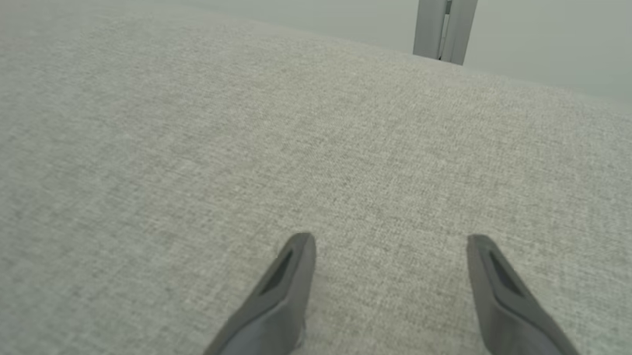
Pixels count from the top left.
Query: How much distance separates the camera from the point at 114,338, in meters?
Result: The point at 114,338 sits about 0.099 m away.
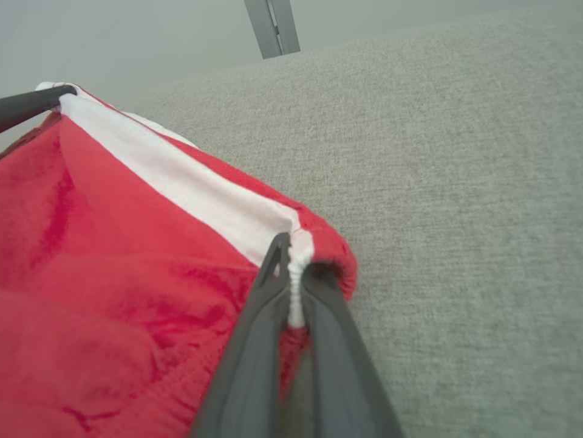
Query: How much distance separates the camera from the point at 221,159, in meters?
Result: The point at 221,159 sits about 0.168 m away.
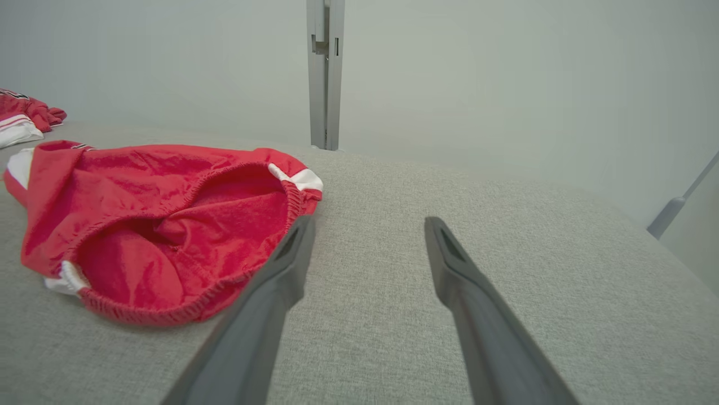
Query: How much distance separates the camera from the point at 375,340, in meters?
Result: The point at 375,340 sits about 0.186 m away.
